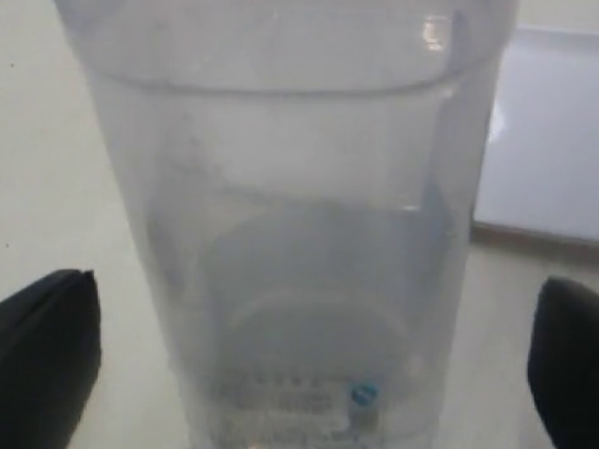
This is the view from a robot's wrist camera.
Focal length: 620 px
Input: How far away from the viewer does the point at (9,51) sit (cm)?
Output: About 41.0 centimeters from the camera.
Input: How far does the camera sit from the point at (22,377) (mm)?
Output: The point at (22,377) sits about 96 millimeters away.
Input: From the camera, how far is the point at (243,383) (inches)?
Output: The point at (243,383) sits about 7.9 inches away.
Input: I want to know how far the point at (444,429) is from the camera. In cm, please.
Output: Roughly 18.6 centimeters from the viewpoint.
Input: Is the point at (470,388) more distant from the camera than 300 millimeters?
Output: No.
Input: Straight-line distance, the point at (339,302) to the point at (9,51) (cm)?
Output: Roughly 30.9 centimeters.
